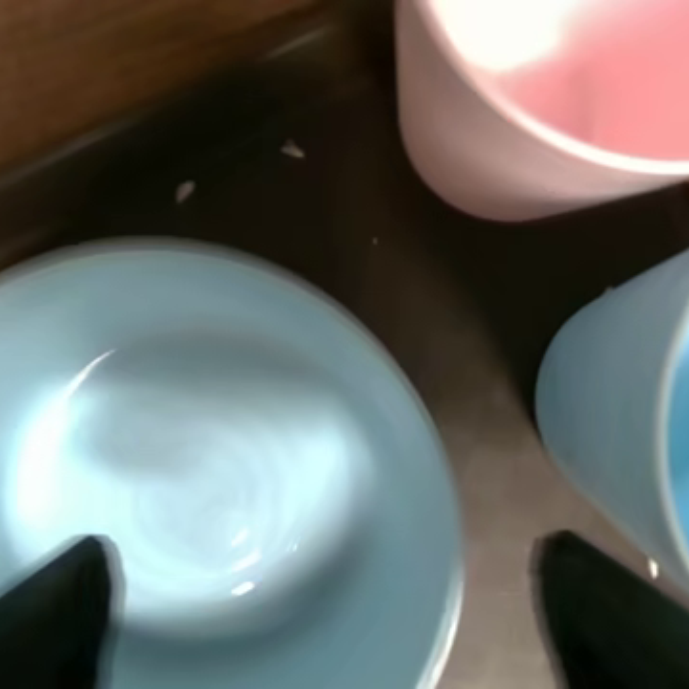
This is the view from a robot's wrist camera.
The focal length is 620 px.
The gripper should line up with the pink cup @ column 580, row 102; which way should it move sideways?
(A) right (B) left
A
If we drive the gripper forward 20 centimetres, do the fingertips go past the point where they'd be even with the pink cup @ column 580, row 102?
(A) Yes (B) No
A
